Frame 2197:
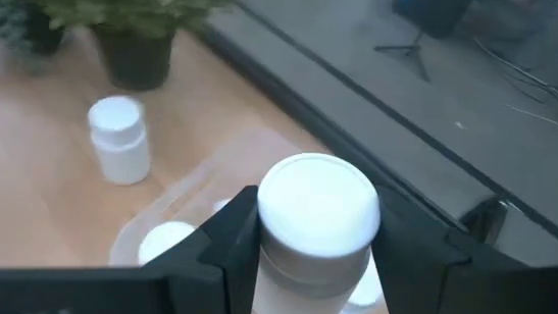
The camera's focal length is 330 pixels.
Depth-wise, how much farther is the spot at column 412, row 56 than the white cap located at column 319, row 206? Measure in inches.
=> 83.2 in behind.
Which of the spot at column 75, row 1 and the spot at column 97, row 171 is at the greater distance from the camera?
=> The spot at column 97, row 171, it's more distant.
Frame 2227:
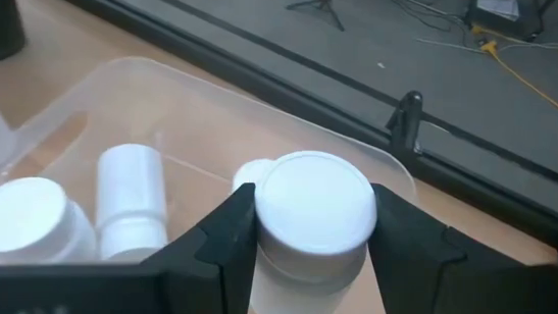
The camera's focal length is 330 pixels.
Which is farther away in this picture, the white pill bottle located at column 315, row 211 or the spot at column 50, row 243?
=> That would be the spot at column 50, row 243.
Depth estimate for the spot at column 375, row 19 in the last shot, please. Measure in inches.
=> I'd say 88.7 in.
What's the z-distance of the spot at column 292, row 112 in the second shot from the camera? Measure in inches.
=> I'd estimate 12.6 in.
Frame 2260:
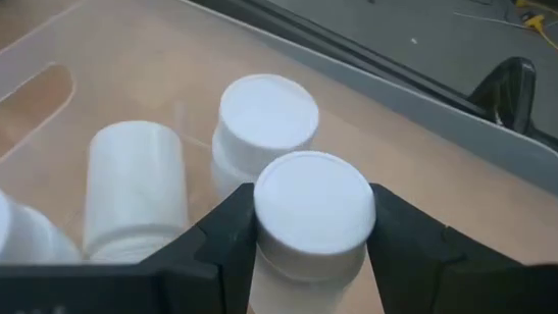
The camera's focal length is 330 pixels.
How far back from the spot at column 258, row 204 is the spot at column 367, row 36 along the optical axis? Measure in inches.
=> The gap is 65.2 in.
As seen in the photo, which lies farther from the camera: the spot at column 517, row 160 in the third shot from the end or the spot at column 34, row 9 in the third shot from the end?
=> The farther one is the spot at column 517, row 160 in the third shot from the end.
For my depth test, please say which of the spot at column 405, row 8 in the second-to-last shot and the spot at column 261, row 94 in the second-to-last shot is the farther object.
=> The spot at column 405, row 8 in the second-to-last shot is farther.
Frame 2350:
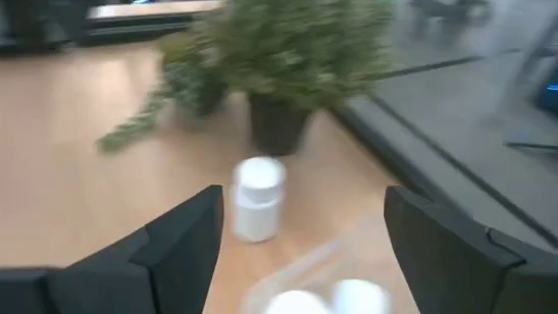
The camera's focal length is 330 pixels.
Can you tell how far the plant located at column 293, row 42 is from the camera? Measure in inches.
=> About 10.0 in.
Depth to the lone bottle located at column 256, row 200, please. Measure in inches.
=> 10.5 in or so.
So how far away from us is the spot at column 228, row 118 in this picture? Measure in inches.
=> Depth: 17.0 in.
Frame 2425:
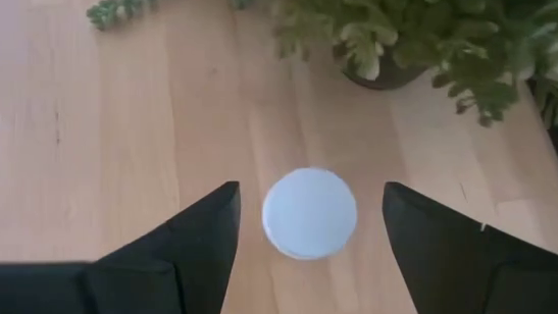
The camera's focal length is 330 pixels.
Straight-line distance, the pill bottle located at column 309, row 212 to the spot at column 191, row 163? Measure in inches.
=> Best guess: 4.0 in.
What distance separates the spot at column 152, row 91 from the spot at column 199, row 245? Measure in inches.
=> I get 6.7 in.
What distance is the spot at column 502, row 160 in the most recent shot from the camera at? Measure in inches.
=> 8.3 in from the camera.
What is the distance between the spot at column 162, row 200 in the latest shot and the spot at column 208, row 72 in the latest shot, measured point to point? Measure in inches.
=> It comes to 3.4 in.
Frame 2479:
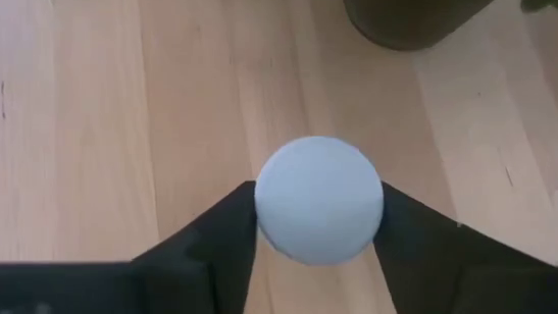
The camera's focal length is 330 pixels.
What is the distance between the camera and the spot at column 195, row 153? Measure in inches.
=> 6.4 in, roughly.
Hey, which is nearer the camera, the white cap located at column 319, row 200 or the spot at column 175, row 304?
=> The spot at column 175, row 304 is the nearer one.
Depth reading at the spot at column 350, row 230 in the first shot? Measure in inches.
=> The spot at column 350, row 230 in the first shot sits about 3.6 in away.
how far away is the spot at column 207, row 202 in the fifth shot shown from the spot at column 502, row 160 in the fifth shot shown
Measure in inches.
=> About 7.9 in.
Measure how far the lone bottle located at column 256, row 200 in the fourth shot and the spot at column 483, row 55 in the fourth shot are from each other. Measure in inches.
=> Around 130.7 in, point to point.
